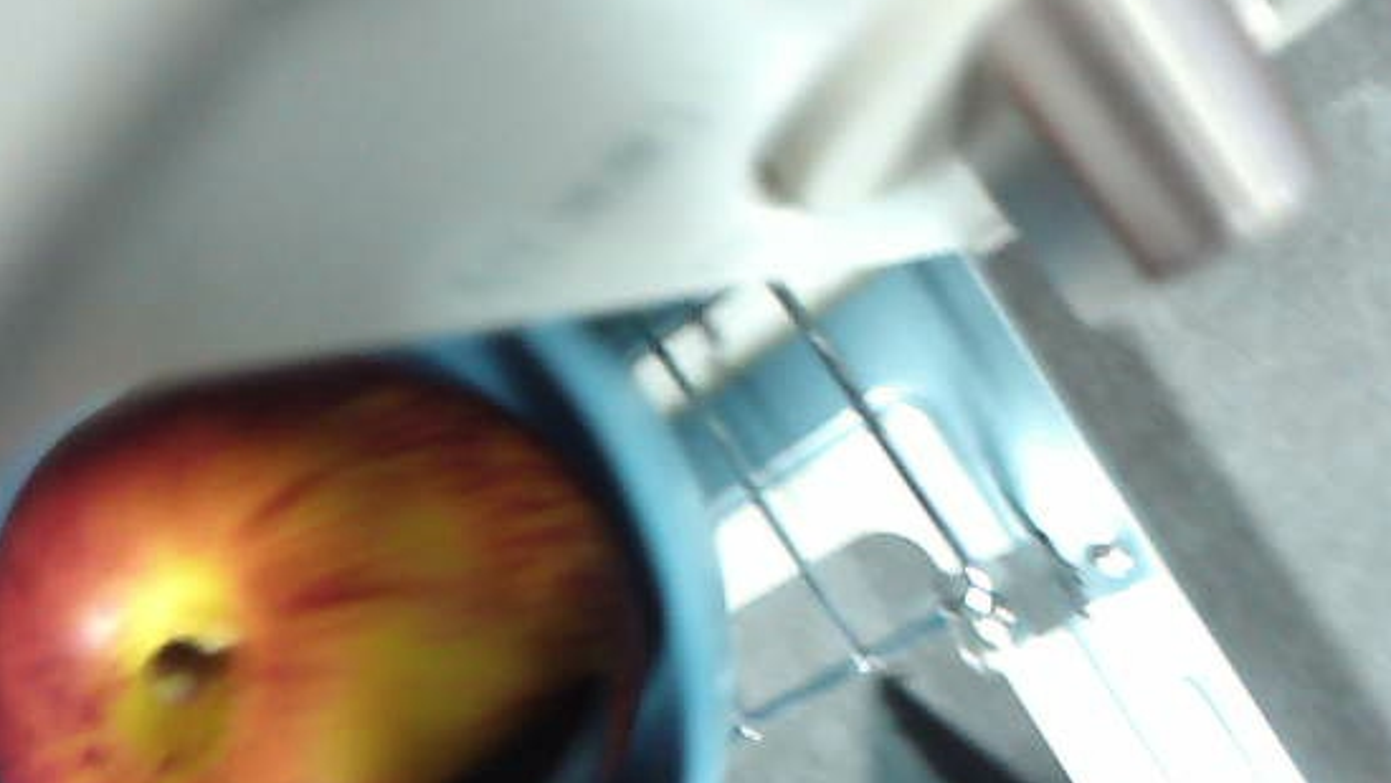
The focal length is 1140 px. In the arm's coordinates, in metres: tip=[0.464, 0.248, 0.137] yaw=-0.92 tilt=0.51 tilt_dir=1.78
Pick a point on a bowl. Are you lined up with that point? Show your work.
Bowl: pixel (675, 642)
Going straight down, the gripper lands at: (743, 703)
Gap right in the image: about -0.003 m
Gap up in the image: about 0.009 m
Image right, in the arm's axes = (cos(yaw), sin(yaw)) = (cos(-0.92), sin(-0.92)) = (0.606, -0.796)
Image up, in the arm's axes = (-sin(yaw), cos(yaw)) = (0.796, 0.606)
Move = gap right * image right + gap up * image up = -0.003 * (0.606, -0.796) + 0.009 * (0.796, 0.606) = (0.005, 0.008) m
Target = tip + move = (0.464, 0.248) + (0.005, 0.008) = (0.469, 0.256) m
Distance to move = sqrt(0.005^2 + 0.008^2) = 0.009 m
Lined up (within 0.02 m)? 0.009 < 0.02, so yes
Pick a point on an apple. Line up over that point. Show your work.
Apple: pixel (269, 642)
Going straight down, the gripper lands at: (743, 703)
Gap right in the image: about -0.033 m
Gap up in the image: about 0.013 m
Image right, in the arm's axes = (cos(yaw), sin(yaw)) = (cos(-0.92), sin(-0.92)) = (0.606, -0.796)
Image up, in the arm's axes = (-sin(yaw), cos(yaw)) = (0.796, 0.606)
Move = gap right * image right + gap up * image up = -0.033 * (0.606, -0.796) + 0.013 * (0.796, 0.606) = (-0.010, 0.034) m
Target = tip + move = (0.464, 0.248) + (-0.010, 0.034) = (0.454, 0.282) m
Distance to move = sqrt((-0.010)^2 + 0.034^2) = 0.035 m
Lined up before the move (within 0.02 m)? 0.035 >= 0.02, so no
